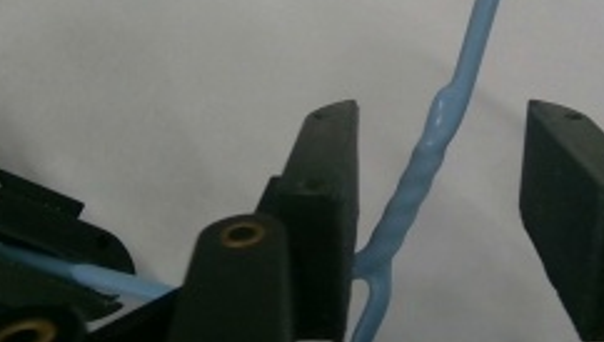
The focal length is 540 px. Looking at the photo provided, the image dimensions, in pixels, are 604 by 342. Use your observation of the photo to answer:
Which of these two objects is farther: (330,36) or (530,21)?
(330,36)

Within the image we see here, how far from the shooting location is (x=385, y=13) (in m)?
0.179

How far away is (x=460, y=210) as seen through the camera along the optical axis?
150mm

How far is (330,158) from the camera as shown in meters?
0.085

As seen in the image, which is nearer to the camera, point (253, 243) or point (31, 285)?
point (253, 243)

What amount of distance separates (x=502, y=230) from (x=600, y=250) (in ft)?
0.249

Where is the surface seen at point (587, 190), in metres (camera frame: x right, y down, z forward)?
(0.040, 0.003, 0.072)

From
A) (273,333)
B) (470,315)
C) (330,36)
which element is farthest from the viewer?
(330,36)

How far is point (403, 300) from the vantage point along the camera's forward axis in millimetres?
147

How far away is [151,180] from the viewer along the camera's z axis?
0.185 m

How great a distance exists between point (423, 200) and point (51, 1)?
17.1 centimetres

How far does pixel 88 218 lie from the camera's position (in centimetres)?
18.8

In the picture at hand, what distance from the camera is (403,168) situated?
159 millimetres

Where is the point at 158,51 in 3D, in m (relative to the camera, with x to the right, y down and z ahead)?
(-0.051, -0.044, 0.203)

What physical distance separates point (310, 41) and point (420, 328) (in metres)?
0.099

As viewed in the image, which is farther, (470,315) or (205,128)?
(205,128)

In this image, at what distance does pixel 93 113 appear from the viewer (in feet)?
0.663

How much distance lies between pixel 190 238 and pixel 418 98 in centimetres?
8.1

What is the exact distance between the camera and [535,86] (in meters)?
0.154

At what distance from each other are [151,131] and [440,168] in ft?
0.322

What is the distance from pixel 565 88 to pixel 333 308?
0.111m

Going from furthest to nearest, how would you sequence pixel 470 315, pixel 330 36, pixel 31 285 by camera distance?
pixel 330 36 > pixel 470 315 > pixel 31 285

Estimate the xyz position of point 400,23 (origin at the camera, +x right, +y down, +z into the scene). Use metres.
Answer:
(0.033, -0.049, 0.176)
